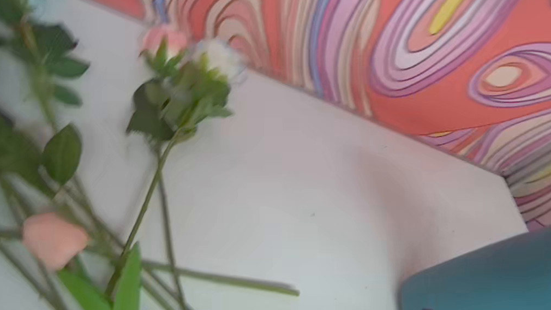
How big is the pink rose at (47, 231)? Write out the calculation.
Real span ≈ 4.4 cm
Opposite edges: (32, 216), (73, 257)
Apparent span = √((73 − 32)² + (257 − 216)²) = 58 px
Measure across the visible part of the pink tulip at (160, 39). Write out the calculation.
Real span ≈ 5.9 cm
Opposite edges: (142, 38), (188, 43)
Apparent span = √((188 − 142)² + (43 − 38)²) = 46 px
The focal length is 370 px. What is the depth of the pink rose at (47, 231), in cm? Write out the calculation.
Distance = focal length × real span ÷ apparent span = 370 × 4.4 ÷ 58 = 28.1 cm
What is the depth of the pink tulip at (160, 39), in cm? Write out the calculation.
Distance = focal length × real span ÷ apparent span = 370 × 5.9 ÷ 46 = 47.5 cm
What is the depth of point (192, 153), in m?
0.446
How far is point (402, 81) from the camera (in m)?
0.684
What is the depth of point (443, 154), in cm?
76.7
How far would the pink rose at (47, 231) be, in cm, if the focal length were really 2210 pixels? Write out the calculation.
Distance = focal length × real span ÷ apparent span = 2210 × 4.4 ÷ 58 = 167.7 cm
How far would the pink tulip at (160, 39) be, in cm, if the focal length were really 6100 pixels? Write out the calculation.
Distance = focal length × real span ÷ apparent span = 6100 × 5.9 ÷ 46 = 782.4 cm
